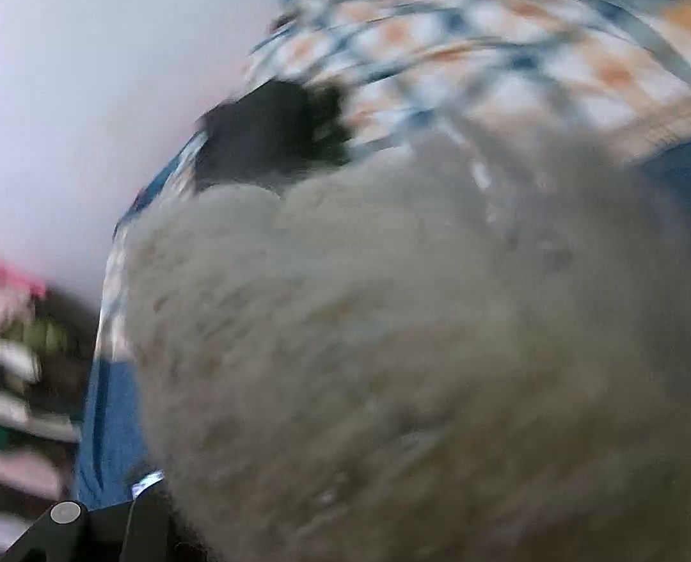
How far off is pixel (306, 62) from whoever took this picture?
622mm

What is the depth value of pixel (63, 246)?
1427mm

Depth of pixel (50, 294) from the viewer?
1668mm

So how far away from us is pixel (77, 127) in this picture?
1027mm

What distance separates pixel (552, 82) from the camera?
318mm

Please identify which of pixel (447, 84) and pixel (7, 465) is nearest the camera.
pixel (447, 84)

